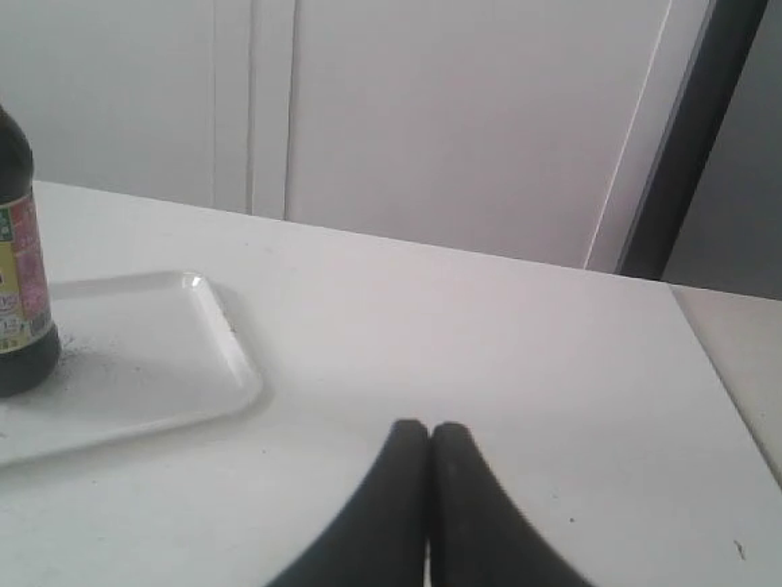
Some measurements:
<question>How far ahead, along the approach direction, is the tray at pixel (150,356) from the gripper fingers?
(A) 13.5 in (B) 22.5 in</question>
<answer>A</answer>
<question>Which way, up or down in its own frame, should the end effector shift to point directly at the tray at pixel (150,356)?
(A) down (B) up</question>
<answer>A</answer>
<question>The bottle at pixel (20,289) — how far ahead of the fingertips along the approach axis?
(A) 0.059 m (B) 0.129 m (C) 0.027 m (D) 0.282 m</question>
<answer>D</answer>
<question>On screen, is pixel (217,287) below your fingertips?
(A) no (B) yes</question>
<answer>A</answer>
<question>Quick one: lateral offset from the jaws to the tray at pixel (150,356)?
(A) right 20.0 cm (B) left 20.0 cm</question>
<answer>B</answer>
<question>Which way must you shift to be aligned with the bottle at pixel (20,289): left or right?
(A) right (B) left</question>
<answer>B</answer>
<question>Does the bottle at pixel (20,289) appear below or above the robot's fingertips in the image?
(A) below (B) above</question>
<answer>B</answer>
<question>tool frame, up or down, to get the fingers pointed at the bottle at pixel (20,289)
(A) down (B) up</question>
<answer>A</answer>
